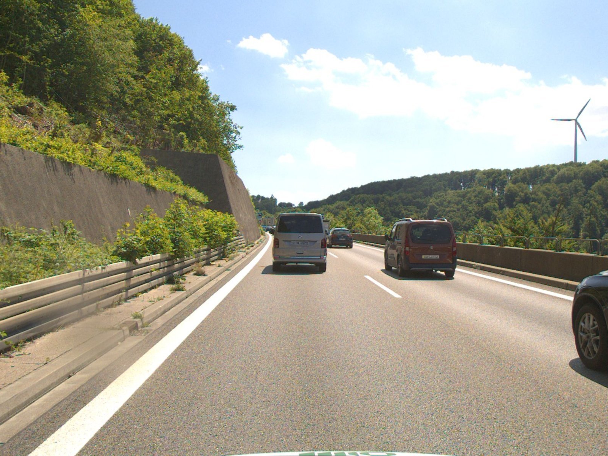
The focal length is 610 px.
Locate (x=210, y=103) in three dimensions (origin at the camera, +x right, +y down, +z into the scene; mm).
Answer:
(-9979, -12638, 65738)

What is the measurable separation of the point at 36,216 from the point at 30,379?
6.85 metres

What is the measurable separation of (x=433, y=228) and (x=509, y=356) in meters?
11.4

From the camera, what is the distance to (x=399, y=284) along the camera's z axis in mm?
16970

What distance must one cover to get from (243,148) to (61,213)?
54.9 metres

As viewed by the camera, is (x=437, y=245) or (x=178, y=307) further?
(x=437, y=245)

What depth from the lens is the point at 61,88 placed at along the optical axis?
36.0 meters

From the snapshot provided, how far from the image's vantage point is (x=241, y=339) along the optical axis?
8415mm

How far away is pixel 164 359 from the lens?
7099 millimetres

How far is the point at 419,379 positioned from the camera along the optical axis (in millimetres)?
6218

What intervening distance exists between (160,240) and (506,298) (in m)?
7.95

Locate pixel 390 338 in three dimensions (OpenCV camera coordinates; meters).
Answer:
(1.22, 1.48, 8.58)

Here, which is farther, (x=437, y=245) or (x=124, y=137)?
(x=124, y=137)

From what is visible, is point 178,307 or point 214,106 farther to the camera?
point 214,106

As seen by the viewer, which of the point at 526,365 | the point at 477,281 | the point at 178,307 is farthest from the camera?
the point at 477,281

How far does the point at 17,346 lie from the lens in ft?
22.4

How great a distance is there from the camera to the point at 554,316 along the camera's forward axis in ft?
36.0

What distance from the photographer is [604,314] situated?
6709 mm

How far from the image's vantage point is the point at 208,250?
21.8m

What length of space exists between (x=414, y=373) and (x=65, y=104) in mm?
36010

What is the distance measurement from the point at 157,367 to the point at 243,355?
1092 mm

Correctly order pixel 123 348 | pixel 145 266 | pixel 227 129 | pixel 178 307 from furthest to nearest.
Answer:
pixel 227 129 → pixel 145 266 → pixel 178 307 → pixel 123 348

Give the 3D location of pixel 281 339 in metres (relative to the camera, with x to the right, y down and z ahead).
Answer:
(-0.30, 1.46, 8.45)
